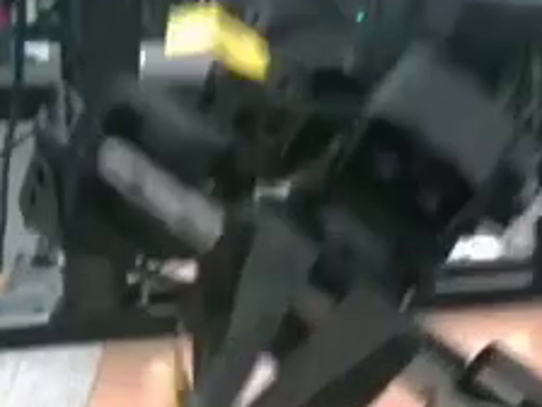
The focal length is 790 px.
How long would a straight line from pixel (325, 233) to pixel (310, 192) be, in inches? Roughly 0.7 inches in a straight line.
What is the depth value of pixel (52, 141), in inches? Pixel (52, 141) sits about 22.9 inches away.
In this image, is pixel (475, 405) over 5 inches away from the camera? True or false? True.
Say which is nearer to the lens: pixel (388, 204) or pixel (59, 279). Pixel (388, 204) is nearer.
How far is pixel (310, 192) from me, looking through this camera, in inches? It's roughly 10.5 inches from the lens.
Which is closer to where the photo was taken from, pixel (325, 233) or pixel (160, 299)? I'd say pixel (325, 233).
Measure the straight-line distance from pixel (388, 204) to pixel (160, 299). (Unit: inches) Somewhere around 15.2 inches.
